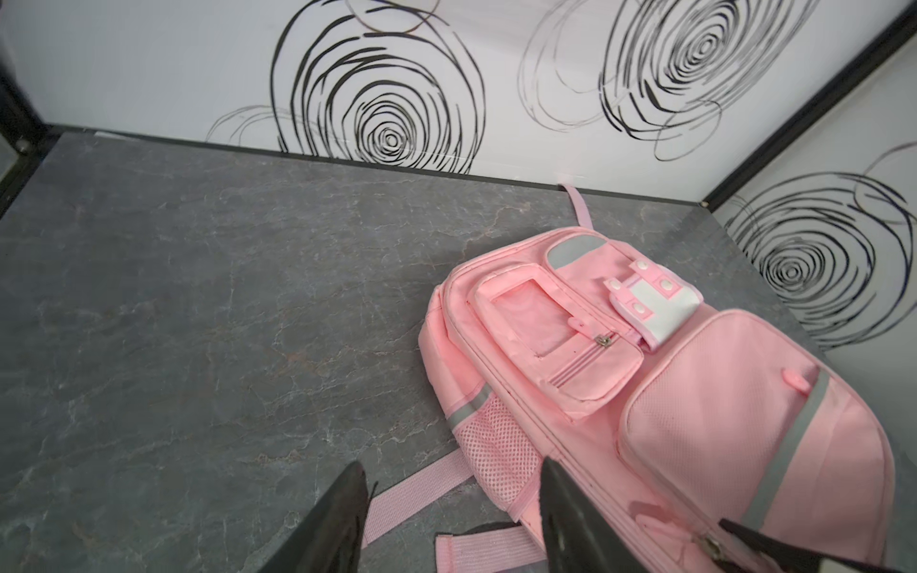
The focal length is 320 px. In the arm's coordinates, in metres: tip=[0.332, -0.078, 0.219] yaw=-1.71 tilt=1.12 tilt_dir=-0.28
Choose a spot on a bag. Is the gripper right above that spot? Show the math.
Bag: pixel (584, 363)
Where the gripper would land: (378, 518)
Offset right in the image ≈ 0.161 m
Offset up in the image ≈ 0.106 m
Image right, in the arm's axes = (cos(yaw), sin(yaw)) = (cos(-1.71), sin(-1.71)) = (-0.139, -0.990)
Image up, in the arm's axes = (-sin(yaw), cos(yaw)) = (0.990, -0.139)
Move = offset right * image right + offset up * image up = 0.161 * (-0.139, -0.990) + 0.106 * (0.990, -0.139) = (0.083, -0.174) m
Goal = tip + move = (0.332, -0.078) + (0.083, -0.174) = (0.415, -0.252) m
Length of the move = sqrt(0.083^2 + (-0.174)^2) = 0.193 m
Lined up (within 0.02 m)? 0.193 >= 0.02, so no
